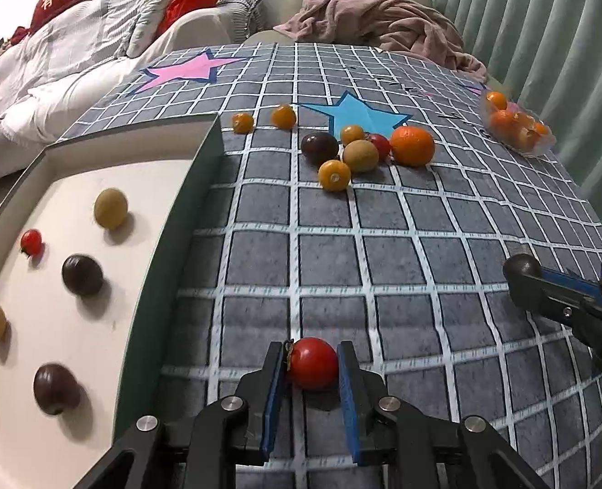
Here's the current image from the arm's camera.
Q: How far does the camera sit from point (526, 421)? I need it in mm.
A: roughly 98 millimetres
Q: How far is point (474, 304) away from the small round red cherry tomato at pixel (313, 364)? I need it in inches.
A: roughly 4.3 inches
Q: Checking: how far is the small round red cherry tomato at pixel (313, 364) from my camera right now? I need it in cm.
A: roughly 10.5 centimetres
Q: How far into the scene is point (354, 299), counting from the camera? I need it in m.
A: roughly 0.144 metres
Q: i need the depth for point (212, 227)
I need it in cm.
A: roughly 16.9 centimetres
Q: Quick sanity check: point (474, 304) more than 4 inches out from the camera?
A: yes
